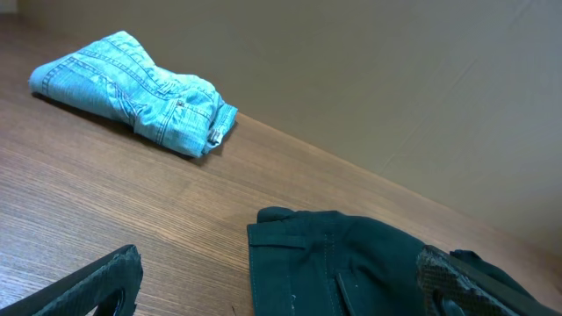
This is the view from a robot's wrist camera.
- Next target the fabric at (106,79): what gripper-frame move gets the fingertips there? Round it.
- Left by 0.23 m, then up by 0.00 m, then forward by 0.31 m
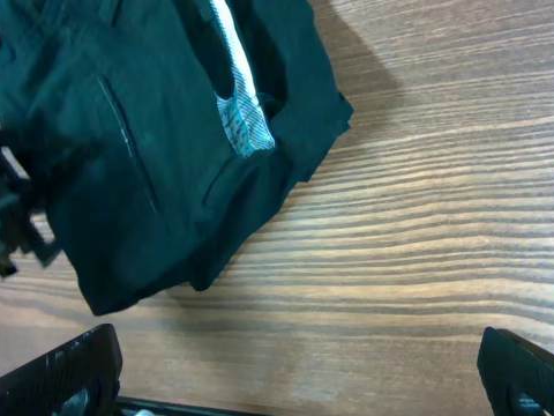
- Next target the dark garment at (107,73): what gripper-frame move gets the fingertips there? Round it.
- Left by 0.15 m, then up by 0.05 m, then forward by 0.22 m
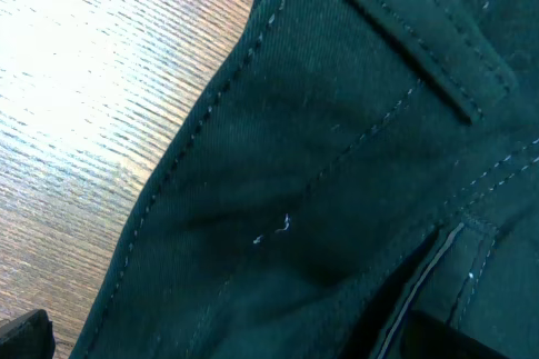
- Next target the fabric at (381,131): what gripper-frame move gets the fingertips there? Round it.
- Right by 0.06 m, then up by 0.03 m, then forward by 0.07 m
